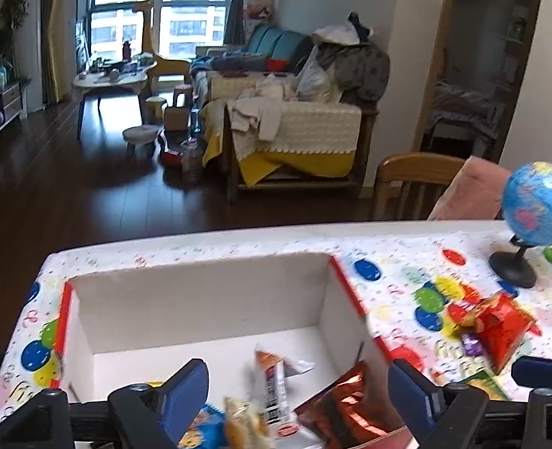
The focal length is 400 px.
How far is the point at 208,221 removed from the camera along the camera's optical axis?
2.05 metres

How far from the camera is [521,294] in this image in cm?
55.1

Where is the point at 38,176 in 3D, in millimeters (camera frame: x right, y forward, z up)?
(-1655, 2418, 379)

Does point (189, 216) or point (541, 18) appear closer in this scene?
point (541, 18)

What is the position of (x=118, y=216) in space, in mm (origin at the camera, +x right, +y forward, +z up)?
(-848, 2046, 58)

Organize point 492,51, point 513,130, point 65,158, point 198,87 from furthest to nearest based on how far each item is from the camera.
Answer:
1. point 492,51
2. point 198,87
3. point 65,158
4. point 513,130

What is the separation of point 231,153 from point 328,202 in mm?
625

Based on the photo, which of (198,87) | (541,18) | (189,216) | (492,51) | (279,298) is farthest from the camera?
(492,51)

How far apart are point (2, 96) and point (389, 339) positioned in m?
3.95

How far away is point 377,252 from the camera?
2.025 feet

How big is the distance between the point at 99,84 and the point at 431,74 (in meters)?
2.47

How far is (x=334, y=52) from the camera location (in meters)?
2.09

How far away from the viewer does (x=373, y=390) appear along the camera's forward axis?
32.1 centimetres

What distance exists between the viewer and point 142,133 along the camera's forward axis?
8.914 feet

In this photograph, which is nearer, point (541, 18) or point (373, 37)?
point (541, 18)

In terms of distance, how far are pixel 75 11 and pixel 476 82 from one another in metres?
4.62

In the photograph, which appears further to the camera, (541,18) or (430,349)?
(541,18)

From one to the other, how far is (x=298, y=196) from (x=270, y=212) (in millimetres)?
250

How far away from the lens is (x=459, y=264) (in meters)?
0.61

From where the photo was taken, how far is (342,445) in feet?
0.92

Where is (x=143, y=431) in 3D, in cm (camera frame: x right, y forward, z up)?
(-2.8, 7.2, -4.2)

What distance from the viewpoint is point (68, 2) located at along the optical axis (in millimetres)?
3603

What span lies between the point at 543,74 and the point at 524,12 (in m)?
2.00
